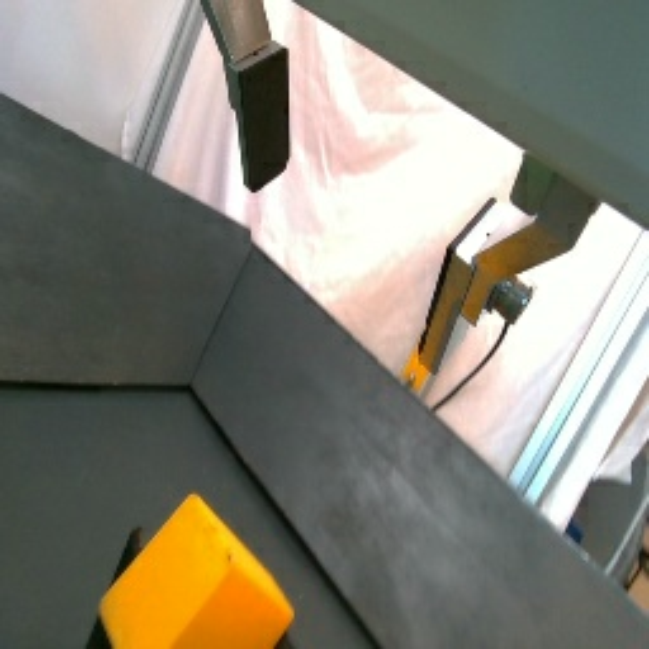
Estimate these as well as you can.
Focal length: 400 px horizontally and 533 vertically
Range to the spot at pixel column 87, row 100? Report lengths in centimetres. Return JSON. -> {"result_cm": 87.7}
Range to the spot at pixel column 219, row 21? Report lengths in centimetres. Return JSON. -> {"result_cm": 12.2}
Range to the spot at pixel column 602, row 597? Report lengths in centimetres. Return JSON. -> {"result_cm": 39.3}
